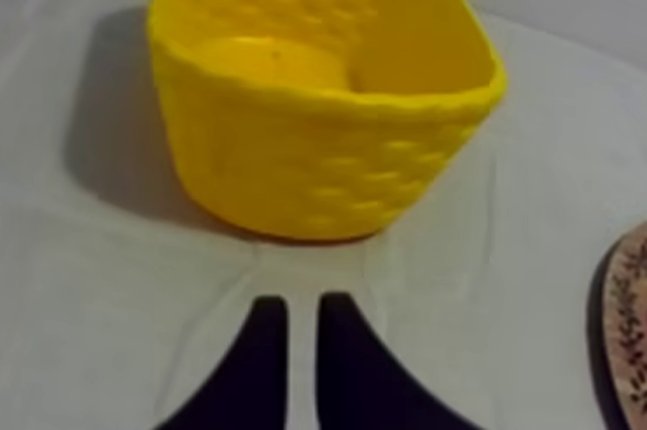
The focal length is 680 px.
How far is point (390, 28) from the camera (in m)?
0.49
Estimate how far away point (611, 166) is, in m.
0.53
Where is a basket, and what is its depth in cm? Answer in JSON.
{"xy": [319, 126], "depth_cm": 31.5}
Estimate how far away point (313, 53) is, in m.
0.53
